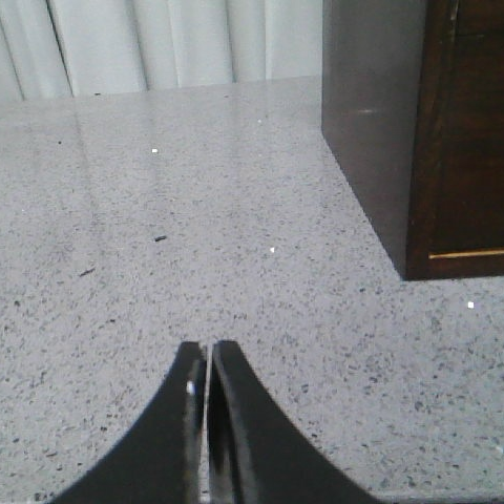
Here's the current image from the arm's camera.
[INFO] side offset from the jaws to the drawer @ column 471, row 20: right 0.106 meters
[INFO] Vertical TCP aim correction toward the drawer @ column 471, row 20 (wrist cam): up
